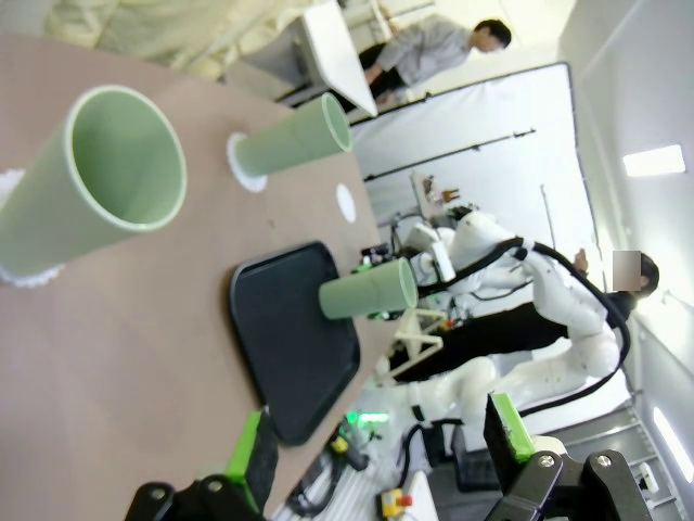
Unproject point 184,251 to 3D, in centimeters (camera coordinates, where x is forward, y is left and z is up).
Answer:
(42.6, 18.6, 1.8)

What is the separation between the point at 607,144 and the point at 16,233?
4003 millimetres

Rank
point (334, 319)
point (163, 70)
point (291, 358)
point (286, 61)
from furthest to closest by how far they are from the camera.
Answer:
point (286, 61)
point (334, 319)
point (291, 358)
point (163, 70)

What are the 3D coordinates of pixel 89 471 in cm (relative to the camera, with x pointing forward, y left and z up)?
(24.3, 21.1, -16.7)

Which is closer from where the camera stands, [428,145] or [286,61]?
[428,145]

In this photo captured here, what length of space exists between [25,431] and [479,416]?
93.9 centimetres

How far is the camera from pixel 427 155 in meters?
2.720

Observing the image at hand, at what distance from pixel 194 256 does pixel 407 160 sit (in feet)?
8.260

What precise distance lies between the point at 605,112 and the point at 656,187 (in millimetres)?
865

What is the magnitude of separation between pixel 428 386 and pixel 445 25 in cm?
205.5

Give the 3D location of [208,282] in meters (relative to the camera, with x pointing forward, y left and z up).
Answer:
(0.451, 0.165, -0.018)

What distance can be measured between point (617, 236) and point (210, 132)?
4.136 m

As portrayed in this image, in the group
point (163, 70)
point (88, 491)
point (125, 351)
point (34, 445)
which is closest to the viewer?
point (34, 445)

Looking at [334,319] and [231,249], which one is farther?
[334,319]

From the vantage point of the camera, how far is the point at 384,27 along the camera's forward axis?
307.4 centimetres

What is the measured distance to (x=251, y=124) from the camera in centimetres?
62.5

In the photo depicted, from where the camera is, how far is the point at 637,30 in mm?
1775

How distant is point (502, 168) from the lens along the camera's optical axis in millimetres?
2634

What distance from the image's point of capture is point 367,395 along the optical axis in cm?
106.1

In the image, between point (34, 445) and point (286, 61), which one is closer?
point (34, 445)

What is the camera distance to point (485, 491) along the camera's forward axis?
2.796 meters

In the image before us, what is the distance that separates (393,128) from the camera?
270.3cm

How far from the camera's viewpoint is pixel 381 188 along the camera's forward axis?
9.295 ft
